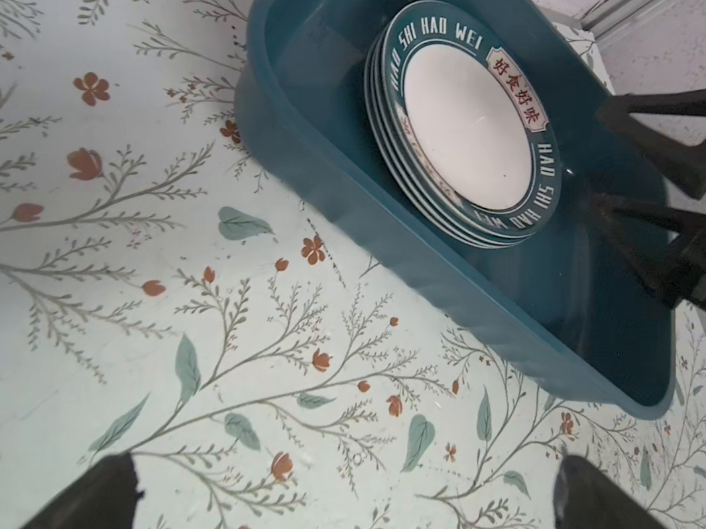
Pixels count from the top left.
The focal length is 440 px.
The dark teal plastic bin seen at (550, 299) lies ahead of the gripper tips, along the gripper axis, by 24.4 centimeters.
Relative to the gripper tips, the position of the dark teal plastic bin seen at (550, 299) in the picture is higher.
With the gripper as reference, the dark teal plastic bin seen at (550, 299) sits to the right.
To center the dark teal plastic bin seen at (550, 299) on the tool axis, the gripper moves 17.8 centimeters right and 13.1 centimeters down.
